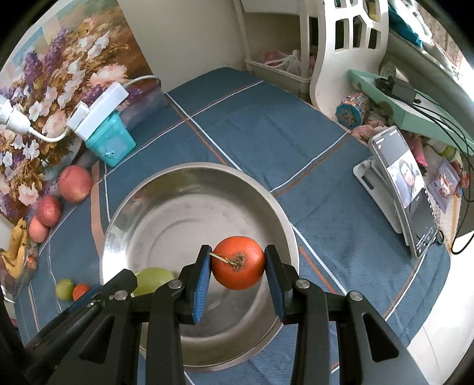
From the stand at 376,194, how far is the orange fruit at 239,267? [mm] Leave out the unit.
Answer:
210
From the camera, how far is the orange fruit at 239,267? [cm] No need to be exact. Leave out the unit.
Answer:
10
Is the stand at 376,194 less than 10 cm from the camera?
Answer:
no
